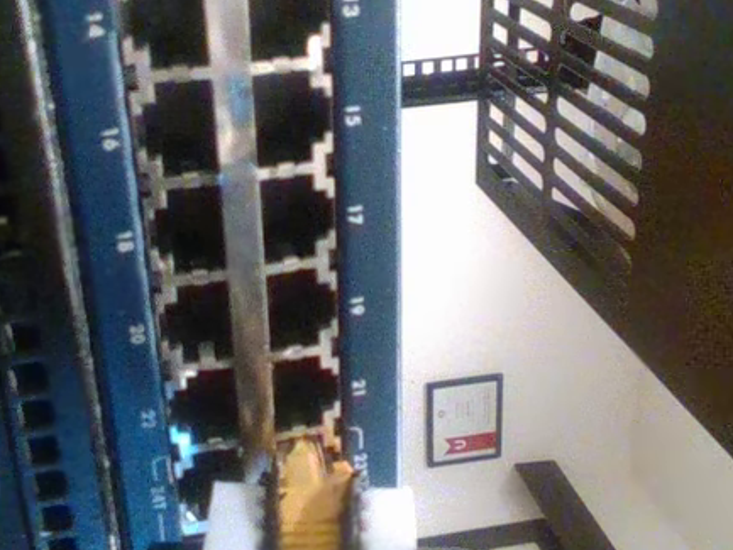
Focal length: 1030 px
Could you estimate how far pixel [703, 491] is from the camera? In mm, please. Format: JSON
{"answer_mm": 4257}
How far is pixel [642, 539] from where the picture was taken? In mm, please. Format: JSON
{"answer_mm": 4466}
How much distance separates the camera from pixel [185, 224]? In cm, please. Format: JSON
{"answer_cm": 14.0}
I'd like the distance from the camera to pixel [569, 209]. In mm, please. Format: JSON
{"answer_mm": 498}
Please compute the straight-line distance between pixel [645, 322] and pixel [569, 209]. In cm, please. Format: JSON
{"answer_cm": 9.0}
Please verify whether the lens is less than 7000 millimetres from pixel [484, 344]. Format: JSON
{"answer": true}
